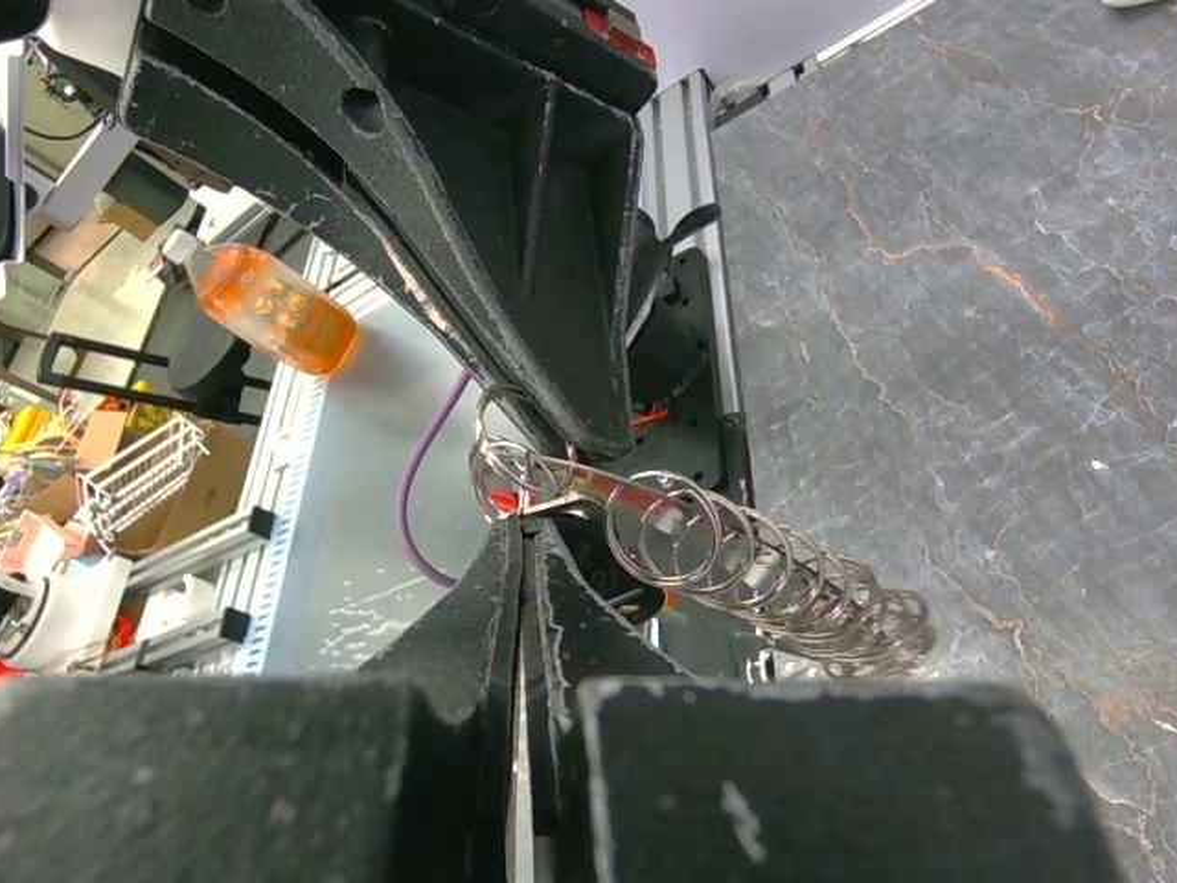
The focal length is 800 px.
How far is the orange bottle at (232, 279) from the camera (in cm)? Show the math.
Real size ≈ 20.2 cm
Edges: (171, 237), (345, 358)
Size in the image = √((345 − 171)² + (358 − 237)²) = 212 px
Distance = focal length × real size / size in the image = 800 × 20.2 / 212 = 76.2 cm
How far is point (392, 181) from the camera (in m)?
0.15
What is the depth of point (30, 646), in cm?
84.8
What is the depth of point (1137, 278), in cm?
37.0
